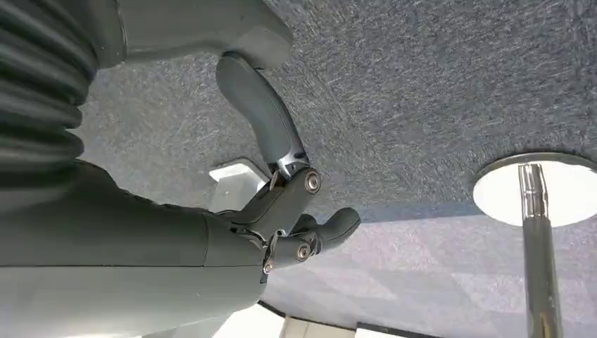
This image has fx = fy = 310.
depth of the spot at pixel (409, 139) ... 77.5 cm
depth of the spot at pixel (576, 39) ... 51.9 cm
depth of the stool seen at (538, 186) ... 71.4 cm
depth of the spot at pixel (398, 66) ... 62.5 cm
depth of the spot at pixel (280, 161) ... 25.0 cm
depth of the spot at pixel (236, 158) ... 95.8 cm
